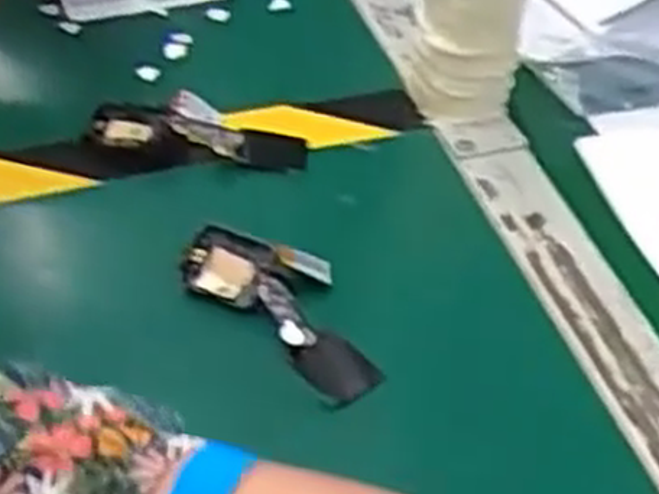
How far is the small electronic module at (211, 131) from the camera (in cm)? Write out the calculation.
Edge pixels: (92, 115), (308, 146)
Physical span ~ 11.4 cm
Span in the image = sqrt((308 - 92)**2 + (146 - 115)**2) = 218 px
Focal length ~ 1150 px
Distance = focal length * physical span / span in the image = 1150 * 11.4 / 218 = 60.1 cm
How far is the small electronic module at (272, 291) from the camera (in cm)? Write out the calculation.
Edge pixels: (195, 234), (382, 381)
Physical span ~ 10.8 cm
Span in the image = sqrt((382 - 195)**2 + (381 - 234)**2) = 238 px
Distance = focal length * physical span / span in the image = 1150 * 10.8 / 238 = 52.2 cm
